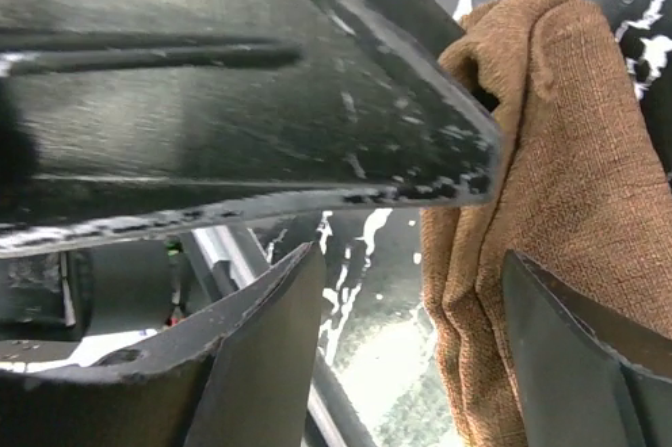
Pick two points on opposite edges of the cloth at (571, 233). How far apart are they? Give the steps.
Actual span ≈ 7.2 cm
Opposite edges: (423, 292), (671, 194)
Span in pixels = √((671 - 423)² + (292 - 194)²) = 267 px
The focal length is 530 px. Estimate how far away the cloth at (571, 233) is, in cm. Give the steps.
Distance from the camera = focal length × actual span / span in pixels = 530 × 7.2 / 267 = 14.3 cm
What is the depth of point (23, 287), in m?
0.28
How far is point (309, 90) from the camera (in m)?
0.07
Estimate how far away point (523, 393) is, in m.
0.12
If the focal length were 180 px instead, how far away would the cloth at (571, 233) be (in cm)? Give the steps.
Distance from the camera = focal length × actual span / span in pixels = 180 × 7.2 / 267 = 4.9 cm
